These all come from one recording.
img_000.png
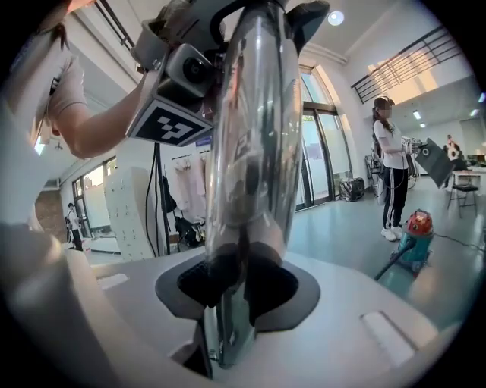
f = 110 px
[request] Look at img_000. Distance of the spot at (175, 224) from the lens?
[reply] 1.68 m.
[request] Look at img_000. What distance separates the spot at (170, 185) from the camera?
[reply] 1.59 m.
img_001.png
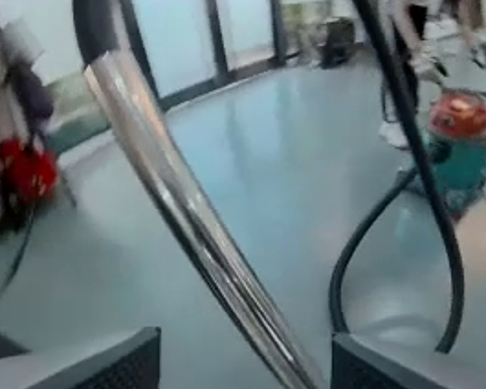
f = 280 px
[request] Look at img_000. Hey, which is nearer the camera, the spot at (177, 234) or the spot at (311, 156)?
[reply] The spot at (177, 234).
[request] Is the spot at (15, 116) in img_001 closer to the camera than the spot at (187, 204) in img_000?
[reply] Yes.
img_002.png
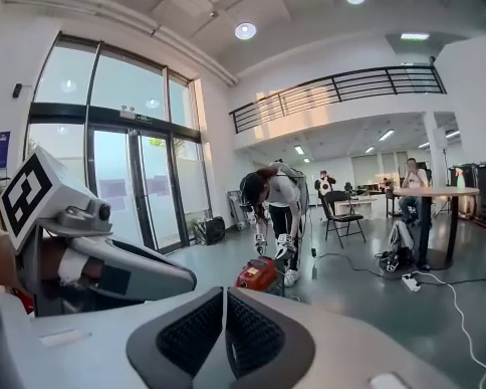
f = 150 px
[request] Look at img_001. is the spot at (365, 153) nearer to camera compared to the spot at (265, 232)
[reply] No.
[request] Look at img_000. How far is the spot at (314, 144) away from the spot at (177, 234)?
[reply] 3.75 m.
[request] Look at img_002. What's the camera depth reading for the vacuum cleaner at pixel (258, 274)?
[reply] 0.83 m.
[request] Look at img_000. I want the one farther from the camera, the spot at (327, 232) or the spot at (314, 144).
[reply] The spot at (314, 144).
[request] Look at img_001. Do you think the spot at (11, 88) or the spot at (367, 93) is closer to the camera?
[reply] The spot at (11, 88).
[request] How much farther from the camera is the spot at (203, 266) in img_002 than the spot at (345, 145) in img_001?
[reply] 0.40 m.
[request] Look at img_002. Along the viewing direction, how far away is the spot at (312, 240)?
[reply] 2.45 m.
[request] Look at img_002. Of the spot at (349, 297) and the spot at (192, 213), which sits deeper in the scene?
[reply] The spot at (192, 213).
